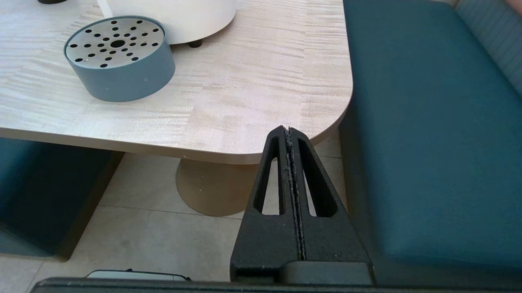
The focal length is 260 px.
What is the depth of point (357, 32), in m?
1.019
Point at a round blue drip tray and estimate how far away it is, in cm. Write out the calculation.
Position in the image: (119, 57)
Edges: (76, 73), (168, 44)
Span in the image = √((168 − 76)² + (73 − 44)²) = 96 px
Real span ≈ 11.2 cm
Distance from the camera = focal length × real span / span in the image = 260 × 11.2 / 96 = 30.3 cm
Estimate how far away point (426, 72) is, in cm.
86.1
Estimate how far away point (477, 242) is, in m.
0.539
